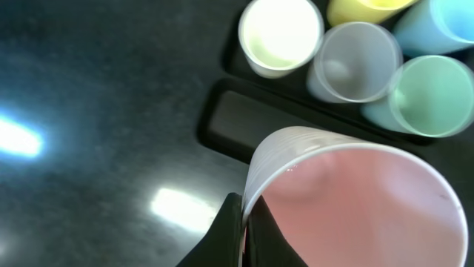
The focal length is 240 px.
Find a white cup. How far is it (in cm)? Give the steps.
Position in the image: (281, 33)
Opposite edges: (238, 39), (322, 39)
Size in pixels = 322 - 238 = 84 px
True size ≈ 8.0 cm
Depth = focal length × true size / size in pixels = 240 × 8.0 / 84 = 22.9 cm
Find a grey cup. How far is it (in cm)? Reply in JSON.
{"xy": [355, 59], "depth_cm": 25.9}
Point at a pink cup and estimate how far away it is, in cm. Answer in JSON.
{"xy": [355, 200], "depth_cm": 12.8}
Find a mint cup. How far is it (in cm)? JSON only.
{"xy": [433, 92], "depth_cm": 24.1}
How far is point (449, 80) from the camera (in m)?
0.227
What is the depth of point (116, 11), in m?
0.332
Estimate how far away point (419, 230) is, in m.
0.096
